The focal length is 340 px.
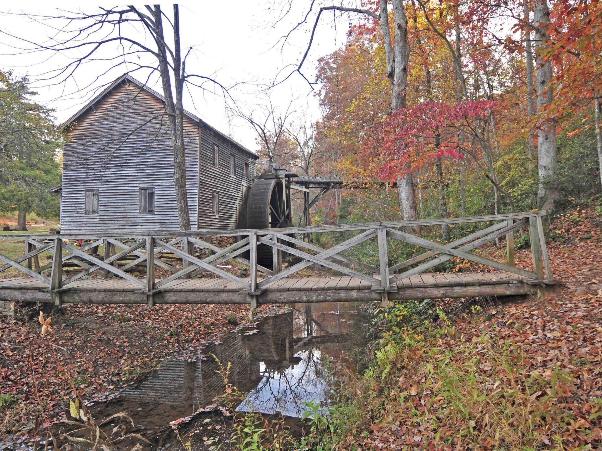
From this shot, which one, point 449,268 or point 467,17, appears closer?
point 449,268

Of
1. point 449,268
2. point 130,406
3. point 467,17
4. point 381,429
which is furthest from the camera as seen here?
point 467,17

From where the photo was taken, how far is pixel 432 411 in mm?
3419

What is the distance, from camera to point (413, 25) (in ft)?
38.9

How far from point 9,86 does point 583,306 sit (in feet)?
53.5

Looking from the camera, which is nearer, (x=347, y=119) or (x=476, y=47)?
(x=476, y=47)

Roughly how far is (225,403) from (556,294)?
4991 mm

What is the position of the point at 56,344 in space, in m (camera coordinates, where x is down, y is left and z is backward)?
(2.15, 4.43, -6.26)

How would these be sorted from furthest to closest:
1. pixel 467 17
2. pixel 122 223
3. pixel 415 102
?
1. pixel 122 223
2. pixel 415 102
3. pixel 467 17

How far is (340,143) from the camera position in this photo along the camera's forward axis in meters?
25.3

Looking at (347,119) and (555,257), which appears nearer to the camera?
(555,257)

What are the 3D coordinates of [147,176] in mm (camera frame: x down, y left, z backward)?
(-2375, 7357, -16554)

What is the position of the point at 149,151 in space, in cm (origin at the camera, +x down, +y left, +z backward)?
(-356, 724, -1652)

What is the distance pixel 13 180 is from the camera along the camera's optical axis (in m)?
13.2

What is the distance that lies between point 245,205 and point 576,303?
17904 millimetres

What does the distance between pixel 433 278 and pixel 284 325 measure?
528 centimetres

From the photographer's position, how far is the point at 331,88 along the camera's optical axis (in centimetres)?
2615

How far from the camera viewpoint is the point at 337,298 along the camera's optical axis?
17.4 ft

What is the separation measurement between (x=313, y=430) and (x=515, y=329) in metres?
2.74

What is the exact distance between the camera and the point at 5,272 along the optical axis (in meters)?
9.40

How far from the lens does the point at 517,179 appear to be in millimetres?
11357

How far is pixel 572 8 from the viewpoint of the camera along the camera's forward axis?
4.76 m

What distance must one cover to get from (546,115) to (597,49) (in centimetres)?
119
